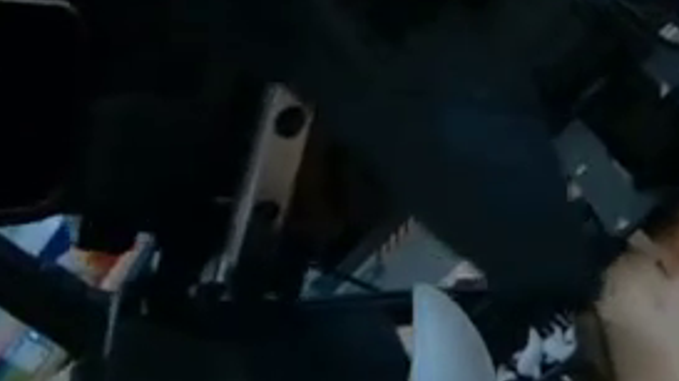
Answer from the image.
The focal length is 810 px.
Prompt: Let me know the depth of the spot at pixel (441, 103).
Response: 11.7 cm

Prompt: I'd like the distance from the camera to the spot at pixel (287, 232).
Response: 17.3 cm

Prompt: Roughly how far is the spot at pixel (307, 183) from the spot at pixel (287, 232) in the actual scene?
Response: 1.1 cm

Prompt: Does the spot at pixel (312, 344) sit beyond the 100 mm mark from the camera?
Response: yes

